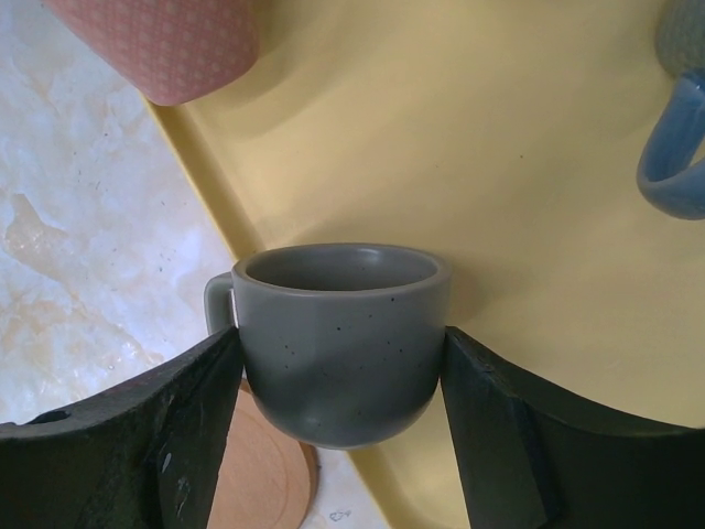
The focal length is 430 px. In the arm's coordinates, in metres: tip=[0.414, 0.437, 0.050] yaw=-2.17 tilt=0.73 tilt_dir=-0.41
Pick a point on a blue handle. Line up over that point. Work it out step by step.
Blue handle: pixel (672, 184)
Going straight down, the gripper lands at: (341, 326)
Gap right in the image ≈ 0.079 m
Gap up in the image ≈ 0.048 m
Image right, in the arm's axes = (cos(yaw), sin(yaw)) = (cos(-2.17), sin(-2.17)) = (-0.564, -0.826)
Image up, in the arm's axes = (-sin(yaw), cos(yaw)) = (0.826, -0.564)
Move = gap right * image right + gap up * image up = 0.079 * (-0.564, -0.826) + 0.048 * (0.826, -0.564) = (-0.005, -0.092) m
New position = tip + move = (0.414, 0.437) + (-0.005, -0.092) = (0.409, 0.345) m
Distance to move = sqrt((-0.005)^2 + (-0.092)^2) = 0.092 m
Lined up before the move (within 0.02 m)? 0.092 >= 0.02, so no
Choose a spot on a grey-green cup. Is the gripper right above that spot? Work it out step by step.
Grey-green cup: pixel (342, 322)
Going straight down, the gripper lands at: (341, 326)
Gap right in the image ≈ 0.008 m
Gap up in the image ≈ 0.014 m
Image right, in the arm's axes = (cos(yaw), sin(yaw)) = (cos(-2.17), sin(-2.17)) = (-0.564, -0.826)
Image up, in the arm's axes = (-sin(yaw), cos(yaw)) = (0.826, -0.564)
Move = gap right * image right + gap up * image up = 0.008 * (-0.564, -0.826) + 0.014 * (0.826, -0.564) = (0.007, -0.015) m
New position = tip + move = (0.414, 0.437) + (0.007, -0.015) = (0.421, 0.422) m
Distance to move = sqrt(0.007^2 + (-0.015)^2) = 0.017 m
Lined up (within 0.02 m)? 0.017 < 0.02, so yes
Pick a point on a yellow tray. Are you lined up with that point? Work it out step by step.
Yellow tray: pixel (470, 131)
Going straight down, the gripper lands at: (341, 326)
Gap right in the image ≈ 0.042 m
Gap up in the image ≈ 0.068 m
Image right, in the arm's axes = (cos(yaw), sin(yaw)) = (cos(-2.17), sin(-2.17)) = (-0.564, -0.826)
Image up, in the arm's axes = (-sin(yaw), cos(yaw)) = (0.826, -0.564)
Move = gap right * image right + gap up * image up = 0.042 * (-0.564, -0.826) + 0.068 * (0.826, -0.564) = (0.032, -0.073) m
New position = tip + move = (0.414, 0.437) + (0.032, -0.073) = (0.446, 0.364) m
Distance to move = sqrt(0.032^2 + (-0.073)^2) = 0.080 m
Lined up (within 0.02 m)? 0.080 >= 0.02, so no
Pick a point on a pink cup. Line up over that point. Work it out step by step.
Pink cup: pixel (180, 50)
Going straight down, the gripper lands at: (341, 326)
Gap right in the image ≈ -0.043 m
Gap up in the image ≈ 0.084 m
Image right, in the arm's axes = (cos(yaw), sin(yaw)) = (cos(-2.17), sin(-2.17)) = (-0.564, -0.826)
Image up, in the arm's axes = (-sin(yaw), cos(yaw)) = (0.826, -0.564)
Move = gap right * image right + gap up * image up = -0.043 * (-0.564, -0.826) + 0.084 * (0.826, -0.564) = (0.094, -0.012) m
New position = tip + move = (0.414, 0.437) + (0.094, -0.012) = (0.508, 0.425) m
Distance to move = sqrt(0.094^2 + (-0.012)^2) = 0.095 m
Lined up before the move (within 0.02 m)? 0.095 >= 0.02, so no
